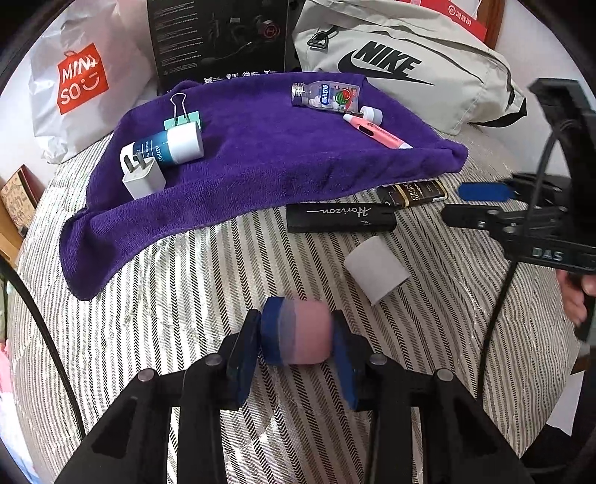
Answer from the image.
(1) Is the spot at (310, 364) further back in the scene than the spot at (284, 197)? Yes or no?
Solution: No
(2) How far off is the spot at (354, 261) from the spot at (284, 197)?
Solution: 6.8 centimetres
(3) At what distance from the camera does the spot at (119, 349) appear?
Solution: 10.7 centimetres
(4) Measure how far the spot at (315, 318) and the spot at (310, 364) are from each other.
Solution: 2.5 centimetres
(5) depth from camera for the spot at (315, 318)
Solution: 10.8 centimetres
(6) How far does the spot at (446, 90) sit from the spot at (119, 349)?
Solution: 45.0 centimetres
